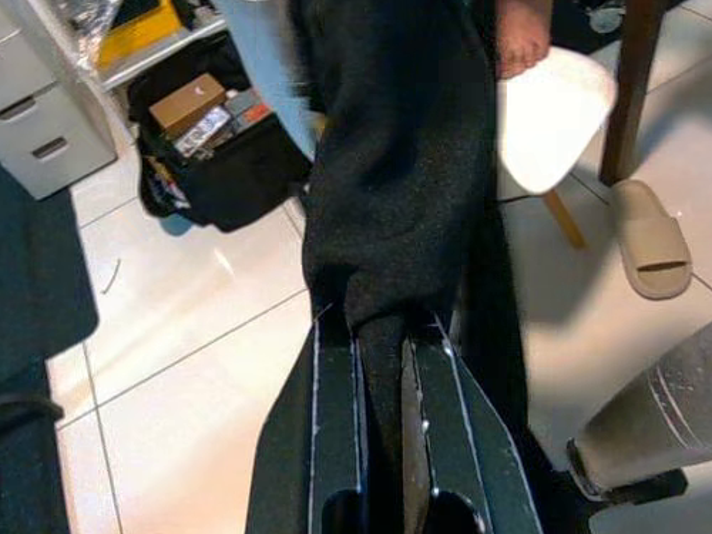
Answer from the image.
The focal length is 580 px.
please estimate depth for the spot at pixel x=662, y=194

around 1130mm

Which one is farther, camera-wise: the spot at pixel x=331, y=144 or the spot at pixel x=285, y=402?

the spot at pixel x=331, y=144

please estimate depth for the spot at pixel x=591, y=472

around 618mm

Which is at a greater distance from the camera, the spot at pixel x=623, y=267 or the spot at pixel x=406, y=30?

the spot at pixel x=623, y=267

